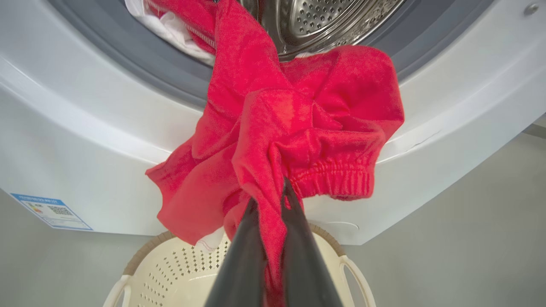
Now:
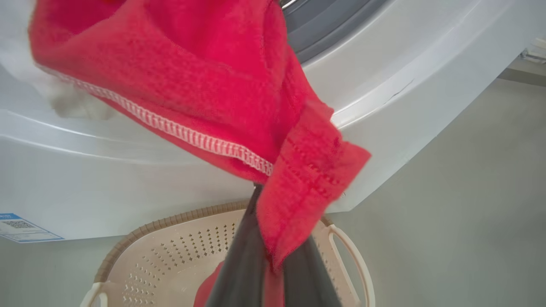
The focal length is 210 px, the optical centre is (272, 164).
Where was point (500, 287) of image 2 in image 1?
out of view
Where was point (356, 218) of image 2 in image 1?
[369, 252]
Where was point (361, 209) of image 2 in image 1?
[374, 244]
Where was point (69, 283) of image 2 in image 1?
[88, 274]
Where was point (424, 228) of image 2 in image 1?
[436, 273]
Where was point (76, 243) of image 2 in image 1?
[101, 236]
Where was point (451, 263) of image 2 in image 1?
out of view
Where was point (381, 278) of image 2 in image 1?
out of view
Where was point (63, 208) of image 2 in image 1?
[107, 202]
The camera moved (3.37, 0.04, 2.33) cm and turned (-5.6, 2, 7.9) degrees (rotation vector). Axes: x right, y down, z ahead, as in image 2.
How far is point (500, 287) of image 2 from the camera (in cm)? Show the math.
In image 1: out of view, so can't triangulate
Depth ≈ 41.5 cm
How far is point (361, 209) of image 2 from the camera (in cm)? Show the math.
In image 1: (374, 244)
Lens distortion: small
With the camera's turn undone = (374, 244) rotated by (5.6, -2, -7.9) degrees = (371, 207)
Disparity in x = 371 − 361 = 10 px
Pixels from centre = 371 − 272 = 99 px
Depth = (focal length × move right − pixels from centre × move ahead) / disparity = (210 × 3.37 − 99 × 2.33) / 10 = (707.7 − 230.67) / 10 = 477.03 / 10 = 47.7 cm
